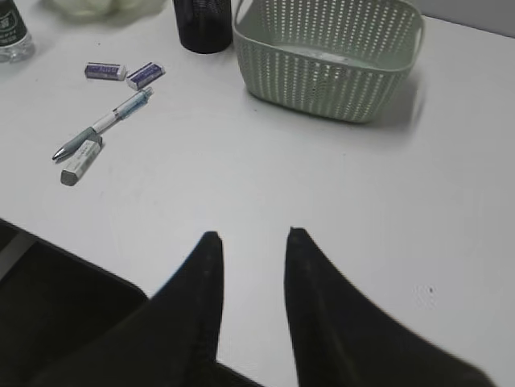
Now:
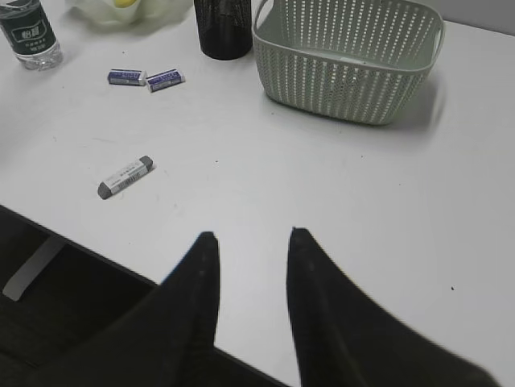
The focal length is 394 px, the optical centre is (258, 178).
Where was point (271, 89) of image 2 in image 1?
[253, 85]
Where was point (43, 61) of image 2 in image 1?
[14, 53]
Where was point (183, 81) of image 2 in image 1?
[162, 73]
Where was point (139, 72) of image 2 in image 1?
[118, 67]
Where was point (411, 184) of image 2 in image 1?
[391, 182]
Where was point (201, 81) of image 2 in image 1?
[181, 76]
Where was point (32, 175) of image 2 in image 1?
[5, 174]
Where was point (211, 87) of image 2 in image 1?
[191, 82]
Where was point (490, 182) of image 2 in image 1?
[467, 180]
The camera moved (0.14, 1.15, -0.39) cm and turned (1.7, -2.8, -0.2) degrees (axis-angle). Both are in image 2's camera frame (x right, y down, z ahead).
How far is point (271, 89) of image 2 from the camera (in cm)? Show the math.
Same point in image 1: (253, 85)
Lens distortion: small
Without the rotation = (253, 85) rotated by (-1.7, 2.8, 0.2) degrees = (273, 97)
Disparity in y = 97 − 89 = 8 px, too small to triangulate
Depth ≈ 48.3 cm
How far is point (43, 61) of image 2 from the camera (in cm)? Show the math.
Same point in image 1: (14, 53)
Lens distortion: small
Without the rotation = (14, 53) rotated by (-1.7, 2.8, 0.2) degrees = (42, 68)
Disparity in y = 68 − 61 = 7 px, too small to triangulate
Depth ≈ 53.5 cm
